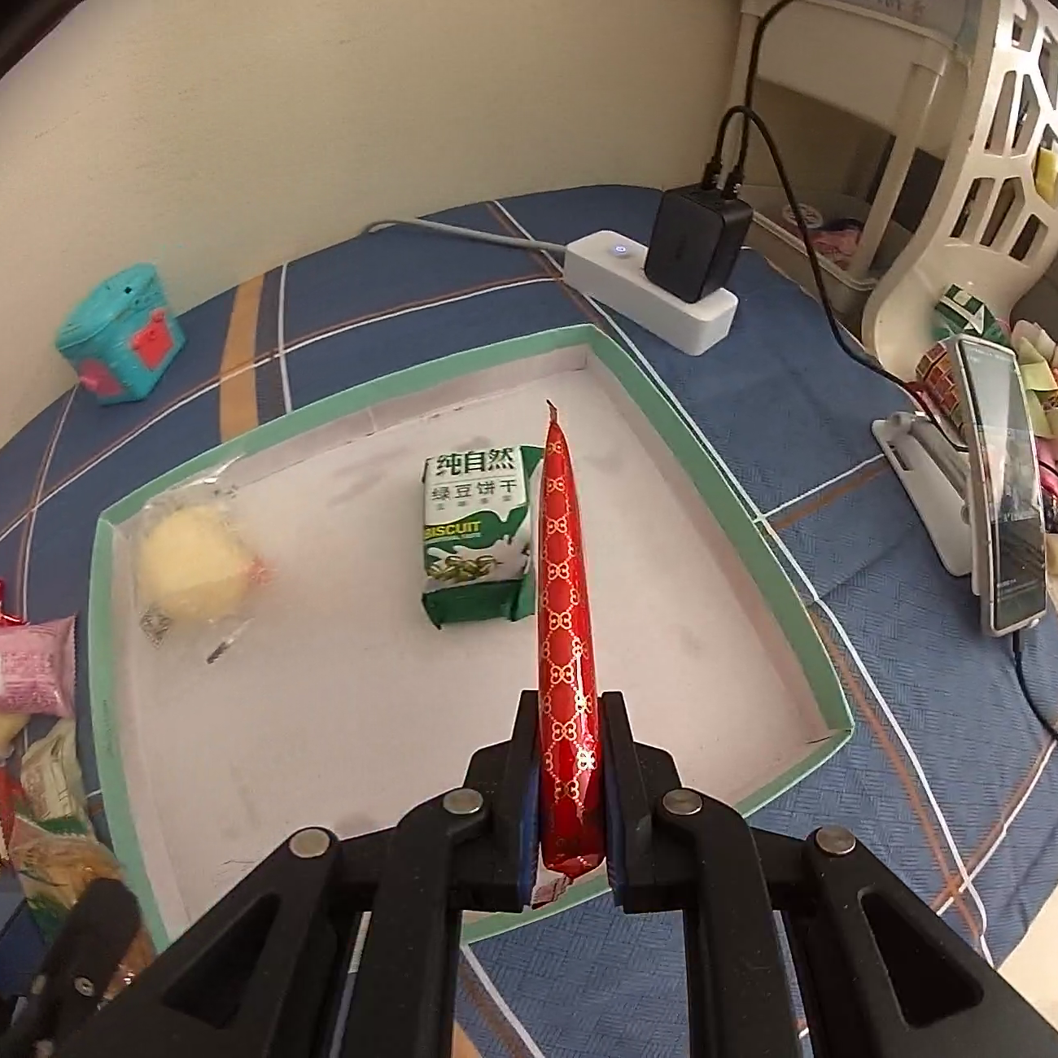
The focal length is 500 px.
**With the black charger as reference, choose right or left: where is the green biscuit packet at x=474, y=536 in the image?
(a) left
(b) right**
a

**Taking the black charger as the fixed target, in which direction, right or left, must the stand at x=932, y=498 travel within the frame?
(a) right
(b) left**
b

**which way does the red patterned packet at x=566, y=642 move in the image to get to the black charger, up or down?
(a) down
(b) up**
b

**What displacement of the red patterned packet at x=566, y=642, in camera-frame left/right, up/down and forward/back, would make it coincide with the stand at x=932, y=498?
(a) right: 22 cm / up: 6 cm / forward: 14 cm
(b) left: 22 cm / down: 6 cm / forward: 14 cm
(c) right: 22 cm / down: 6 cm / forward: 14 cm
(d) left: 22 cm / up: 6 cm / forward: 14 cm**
a

